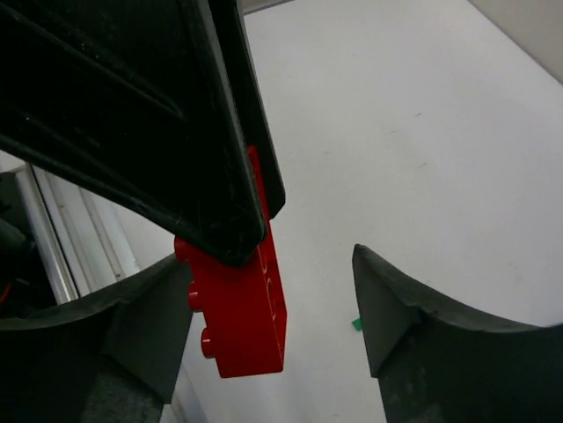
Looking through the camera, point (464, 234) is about 43 cm away.
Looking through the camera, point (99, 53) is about 7 cm away.
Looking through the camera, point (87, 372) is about 7 cm away.
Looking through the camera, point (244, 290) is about 9 cm away.
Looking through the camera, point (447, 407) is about 7 cm away.
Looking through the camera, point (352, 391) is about 35 cm away.
